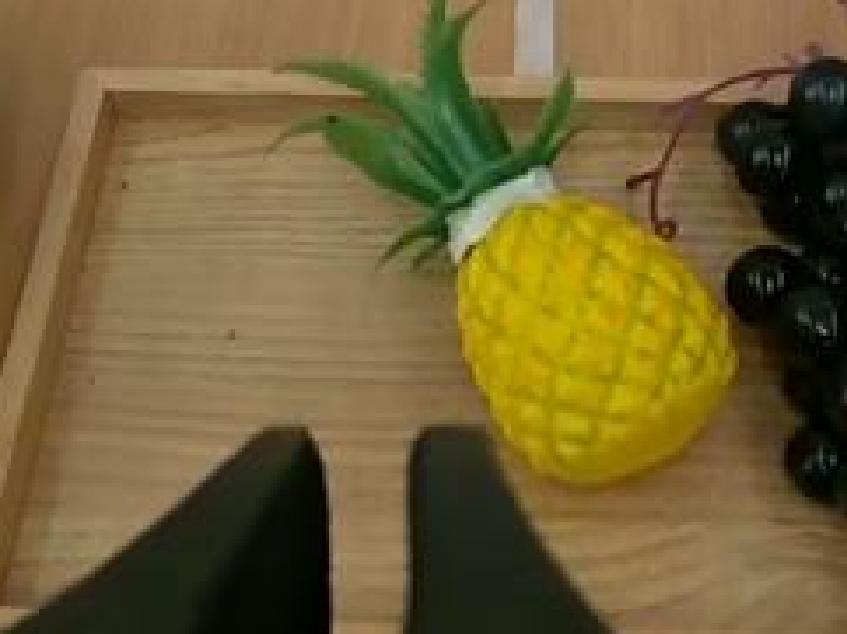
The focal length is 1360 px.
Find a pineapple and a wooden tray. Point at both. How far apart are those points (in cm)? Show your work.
Pineapple: at (596, 348), depth ≈ 29.4 cm
Wooden tray: at (208, 306), depth ≈ 36.4 cm
Offset in the image plane ≈ 10.1 cm
Depth offset = 36.4 - 29.4 = 7.0 cm
Total distance = sqrt(offset in the image plane^2 + depth offset^2) = sqrt(10.1^2 + 7.0^2) = 12.3 cm
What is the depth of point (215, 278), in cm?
36.9
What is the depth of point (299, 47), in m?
0.424
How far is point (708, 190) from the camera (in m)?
0.380
